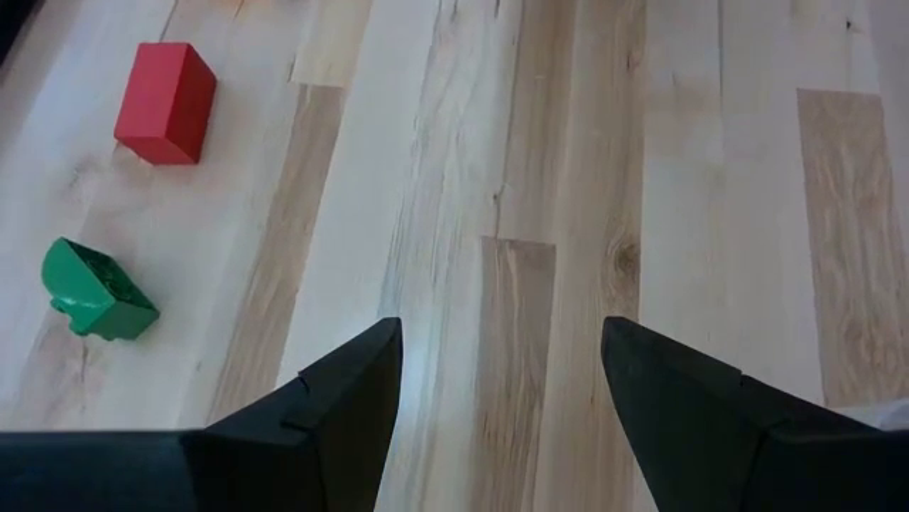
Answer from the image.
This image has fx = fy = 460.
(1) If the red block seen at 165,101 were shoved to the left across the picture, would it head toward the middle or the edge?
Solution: the edge
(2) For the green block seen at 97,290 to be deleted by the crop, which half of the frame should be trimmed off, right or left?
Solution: left
